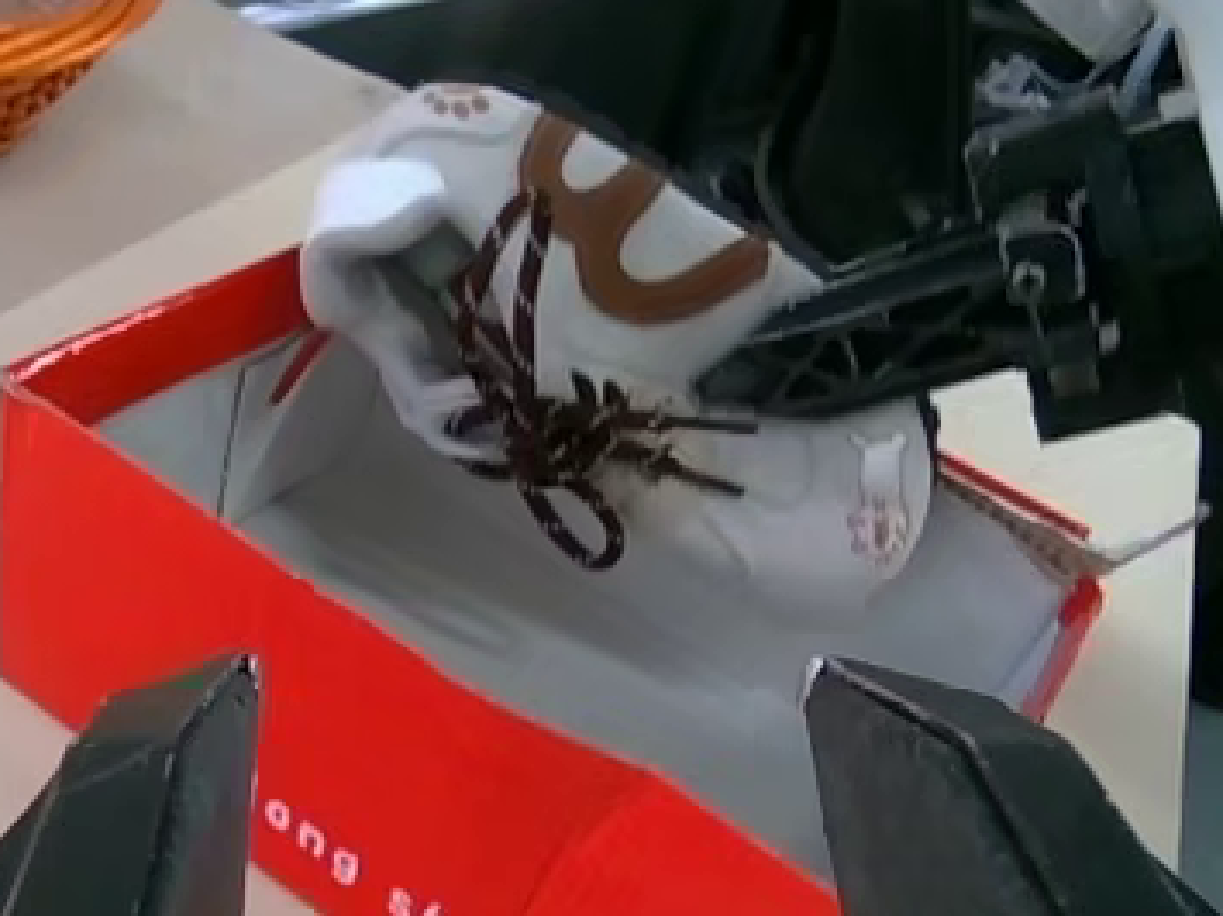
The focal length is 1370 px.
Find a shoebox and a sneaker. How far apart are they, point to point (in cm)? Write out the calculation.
Shoebox: pixel (535, 779), depth ≈ 22.2 cm
Sneaker: pixel (542, 297), depth ≈ 28.3 cm
Difference across the image ≈ 9.4 cm
Depth difference = 28.3 − 22.2 = 6.1 cm
Straight-line distance = √(difference across the image² + depth difference²) = √(9.4² + 6.1²) = 11.2 cm
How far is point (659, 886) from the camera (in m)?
0.216
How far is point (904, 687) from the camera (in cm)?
9.1
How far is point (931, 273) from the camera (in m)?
0.258
